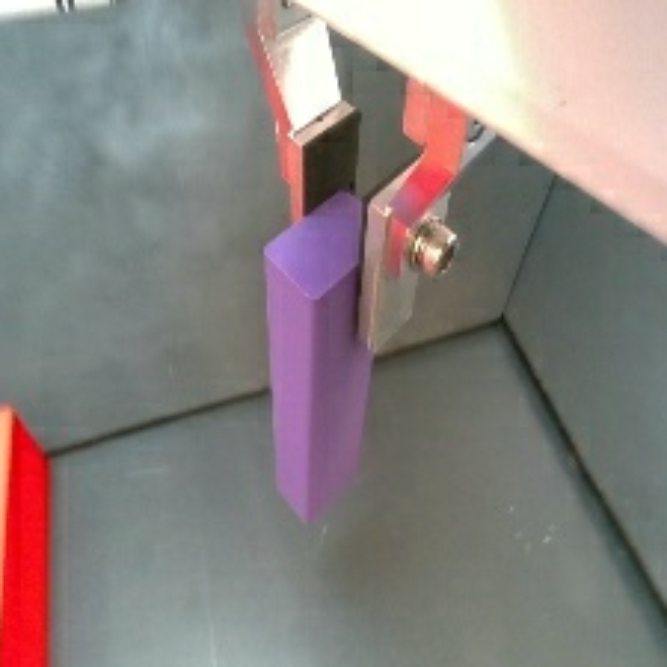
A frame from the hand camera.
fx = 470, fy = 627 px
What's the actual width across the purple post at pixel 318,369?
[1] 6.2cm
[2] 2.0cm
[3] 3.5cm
[3] 3.5cm
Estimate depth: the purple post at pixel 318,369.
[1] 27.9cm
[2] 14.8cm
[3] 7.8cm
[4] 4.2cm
[2] 14.8cm
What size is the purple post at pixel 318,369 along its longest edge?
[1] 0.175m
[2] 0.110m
[2] 0.110m
